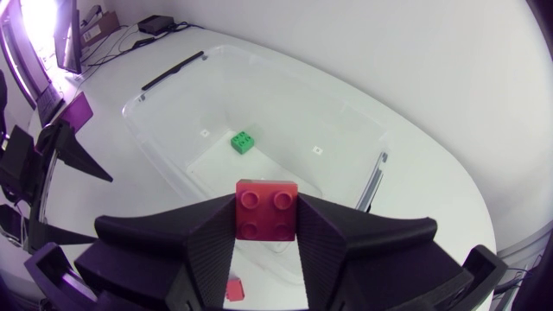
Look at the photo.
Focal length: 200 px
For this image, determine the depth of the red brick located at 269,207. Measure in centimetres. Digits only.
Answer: 9.5
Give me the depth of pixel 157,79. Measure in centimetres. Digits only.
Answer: 21.9
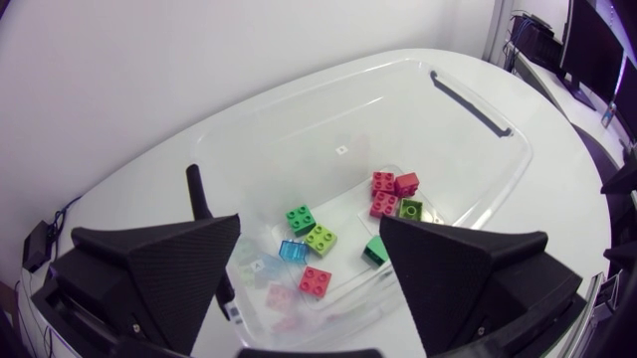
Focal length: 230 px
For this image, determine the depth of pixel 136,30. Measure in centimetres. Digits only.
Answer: 28.1
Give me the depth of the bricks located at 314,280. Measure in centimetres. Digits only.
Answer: 23.6
